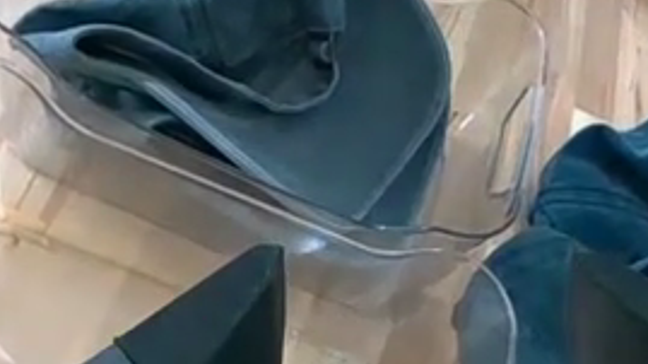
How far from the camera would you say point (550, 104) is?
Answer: In this image, the depth of point (550, 104) is roughly 56.3 centimeters.
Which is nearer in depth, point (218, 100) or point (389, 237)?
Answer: Of point (218, 100) and point (389, 237), the shallower in depth is point (389, 237).
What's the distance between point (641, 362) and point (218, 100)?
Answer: As the crow flies, point (641, 362) to point (218, 100) is 33.4 centimeters.
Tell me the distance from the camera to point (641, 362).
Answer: By my estimate, point (641, 362) is 8.3 centimeters from the camera.
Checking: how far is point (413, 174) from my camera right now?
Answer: Seen from the camera, point (413, 174) lies at a depth of 45.7 centimeters.
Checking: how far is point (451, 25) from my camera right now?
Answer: Along the camera's viewing axis, point (451, 25) is 58.1 centimeters out.
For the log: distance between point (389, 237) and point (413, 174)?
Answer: The distance of point (389, 237) from point (413, 174) is about 12.2 centimeters.
